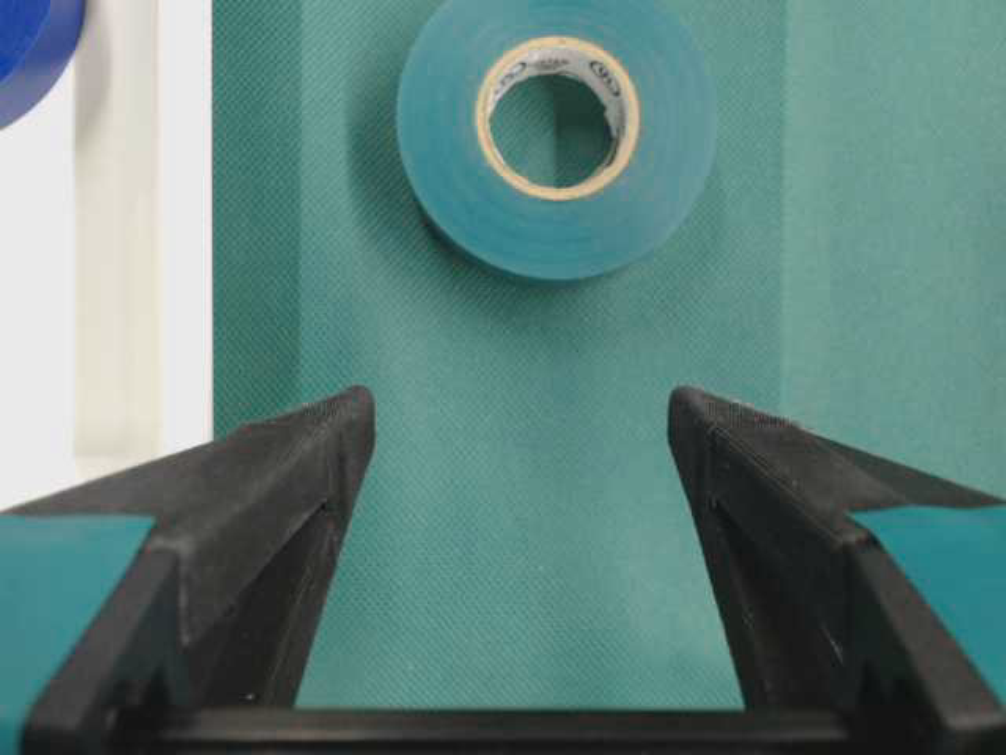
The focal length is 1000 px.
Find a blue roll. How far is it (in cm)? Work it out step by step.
Location: (626, 47)
Endpoints: (400, 140), (714, 140)
Span in the image = 714 - 400 = 314 px
Real span ≈ 7.1 cm
Distance from the camera = focal length · real span / span in the image = 1000 · 7.1 / 314 = 22.6 cm
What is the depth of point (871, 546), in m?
0.094
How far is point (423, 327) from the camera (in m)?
0.238
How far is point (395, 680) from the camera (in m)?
0.234
